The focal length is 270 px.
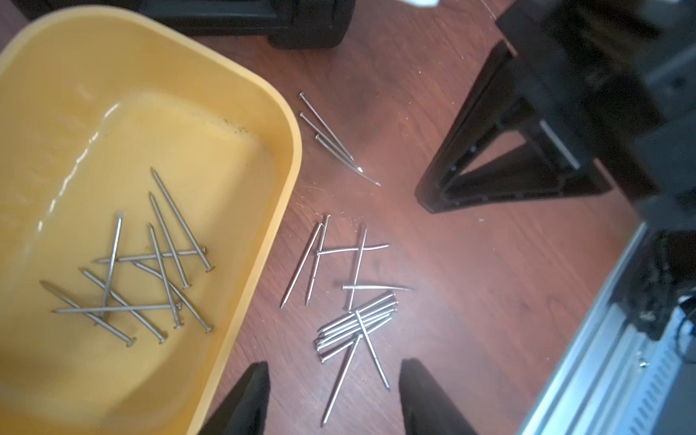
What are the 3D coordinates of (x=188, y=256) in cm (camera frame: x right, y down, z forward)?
(-12.2, 2.8, 19.8)

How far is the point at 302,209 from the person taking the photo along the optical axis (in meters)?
0.232

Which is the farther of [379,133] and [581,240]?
[581,240]

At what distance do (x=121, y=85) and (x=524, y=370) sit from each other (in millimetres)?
429

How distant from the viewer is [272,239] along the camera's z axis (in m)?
0.154

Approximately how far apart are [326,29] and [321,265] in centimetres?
18.9

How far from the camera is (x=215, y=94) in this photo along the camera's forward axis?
202 mm

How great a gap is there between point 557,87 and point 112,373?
0.933 feet

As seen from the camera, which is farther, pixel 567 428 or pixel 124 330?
pixel 567 428

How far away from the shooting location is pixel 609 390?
31.0 centimetres

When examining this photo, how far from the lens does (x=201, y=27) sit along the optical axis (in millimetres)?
196

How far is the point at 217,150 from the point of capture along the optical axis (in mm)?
215

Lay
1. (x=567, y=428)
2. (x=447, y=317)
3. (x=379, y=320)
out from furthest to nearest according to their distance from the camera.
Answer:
(x=567, y=428) > (x=447, y=317) > (x=379, y=320)

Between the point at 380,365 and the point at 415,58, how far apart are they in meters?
0.293

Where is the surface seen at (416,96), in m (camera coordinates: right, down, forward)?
(0.072, -0.120, 0.286)

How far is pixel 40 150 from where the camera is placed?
0.152 m

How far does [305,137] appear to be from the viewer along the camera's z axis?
9.53 inches

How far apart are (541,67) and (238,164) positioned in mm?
201

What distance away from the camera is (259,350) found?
206 mm

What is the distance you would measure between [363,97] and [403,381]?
24.0cm

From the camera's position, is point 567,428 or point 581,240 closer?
point 567,428

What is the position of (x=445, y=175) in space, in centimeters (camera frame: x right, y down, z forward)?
(4.7, -1.9, 13.1)

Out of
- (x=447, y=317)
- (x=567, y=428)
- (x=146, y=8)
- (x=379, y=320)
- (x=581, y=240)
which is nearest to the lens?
(x=146, y=8)
